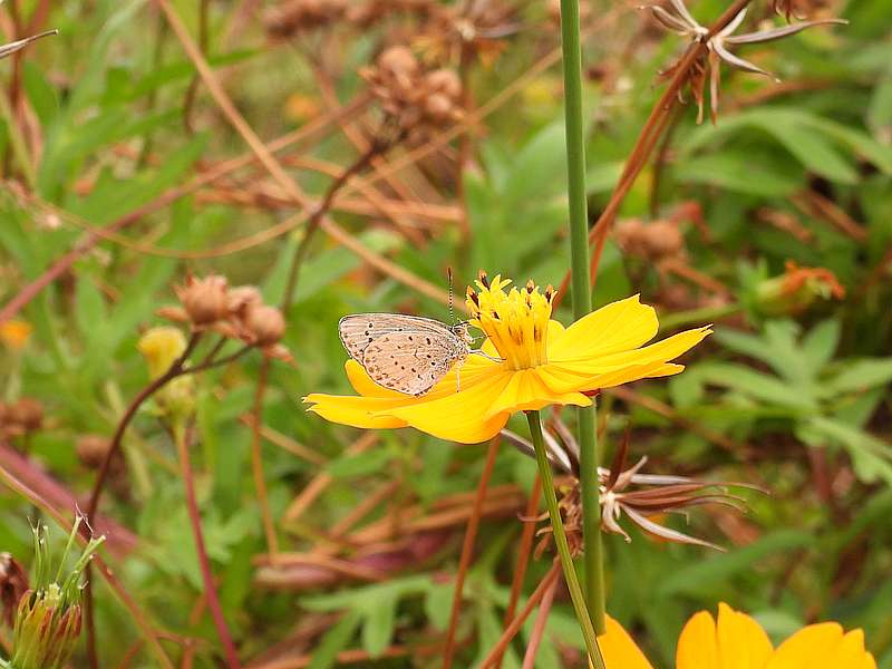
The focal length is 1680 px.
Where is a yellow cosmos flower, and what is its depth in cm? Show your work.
Position in the image: (519, 365)
Opposite edges: (314, 411), (706, 328)
Apparent span = √((706 - 314)² + (411 - 328)²) = 401 px
True span ≈ 4.5 cm
Depth = focal length · true span / apparent span = 1680 · 4.5 / 401 = 18.9 cm
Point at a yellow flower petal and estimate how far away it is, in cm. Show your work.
Position in the image: (621, 365)
Opposite edges: (549, 384), (710, 330)
Apparent span = √((710 - 549)² + (384 - 330)²) = 170 px
True span ≈ 1.8 cm
Depth = focal length · true span / apparent span = 1680 · 1.8 / 170 = 17.8 cm
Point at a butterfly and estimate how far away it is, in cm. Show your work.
Position in the image: (405, 349)
Opposite edges: (340, 338), (487, 357)
Apparent span = √((487 - 340)² + (357 - 338)²) = 148 px
True span ≈ 1.7 cm
Depth = focal length · true span / apparent span = 1680 · 1.7 / 148 = 19.3 cm
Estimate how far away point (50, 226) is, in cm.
29.0
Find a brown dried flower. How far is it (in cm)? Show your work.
Position in the image: (627, 492)
Opposite edges: (502, 434), (743, 510)
Apparent span = √((743 - 502)² + (510 - 434)²) = 253 px
True span ≈ 2.8 cm
Depth = focal length · true span / apparent span = 1680 · 2.8 / 253 = 18.6 cm
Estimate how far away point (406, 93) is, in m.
0.28
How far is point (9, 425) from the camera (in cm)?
28.7
